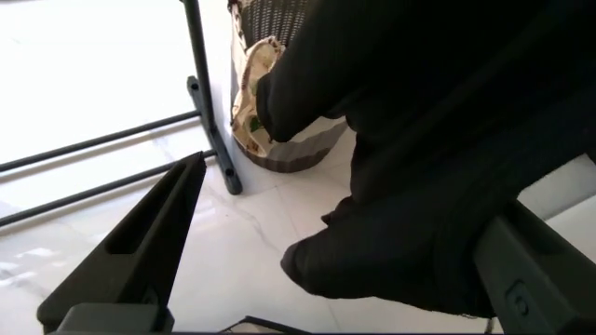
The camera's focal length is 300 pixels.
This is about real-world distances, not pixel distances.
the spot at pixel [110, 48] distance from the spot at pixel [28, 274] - 69.9 cm
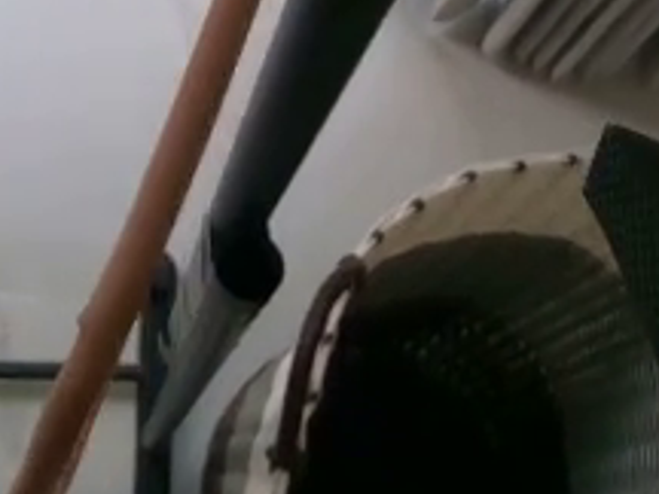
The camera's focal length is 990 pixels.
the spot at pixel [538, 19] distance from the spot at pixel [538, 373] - 42.9 cm
